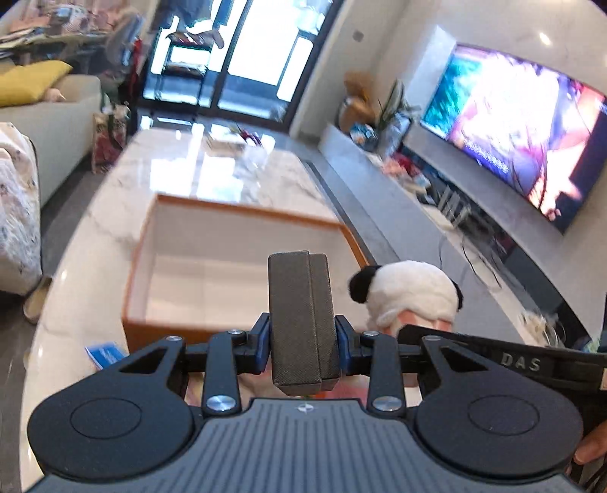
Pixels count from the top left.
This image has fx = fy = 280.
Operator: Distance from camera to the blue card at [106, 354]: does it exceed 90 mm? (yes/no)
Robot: Yes.
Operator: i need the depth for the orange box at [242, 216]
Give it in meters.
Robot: 0.405 m.
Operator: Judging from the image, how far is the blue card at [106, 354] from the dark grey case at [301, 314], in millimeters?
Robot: 222 mm.
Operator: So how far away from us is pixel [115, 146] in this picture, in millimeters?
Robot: 1185 mm.
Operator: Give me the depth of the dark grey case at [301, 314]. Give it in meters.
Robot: 0.128 m.
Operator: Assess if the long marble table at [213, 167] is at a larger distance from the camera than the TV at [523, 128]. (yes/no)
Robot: No.
